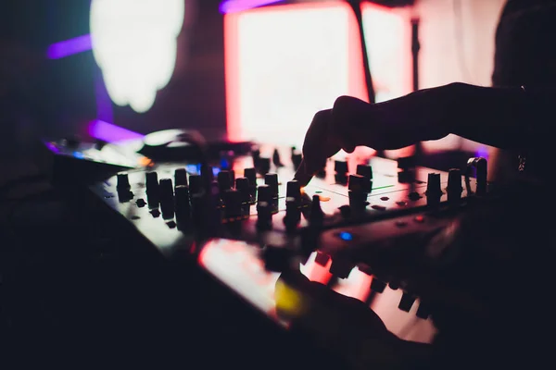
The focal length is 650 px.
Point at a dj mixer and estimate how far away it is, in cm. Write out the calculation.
Location: (304, 225)
Edges: (90, 189), (448, 239)
Apparent span = √((448 − 90)² + (239 − 189)²) = 361 px
Actual span ≈ 34.0 cm
Depth = focal length × actual span ÷ apparent span = 650 × 34.0 ÷ 361 = 61.2 cm
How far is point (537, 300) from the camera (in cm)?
44.3
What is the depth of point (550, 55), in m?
0.848
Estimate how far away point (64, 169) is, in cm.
86.6
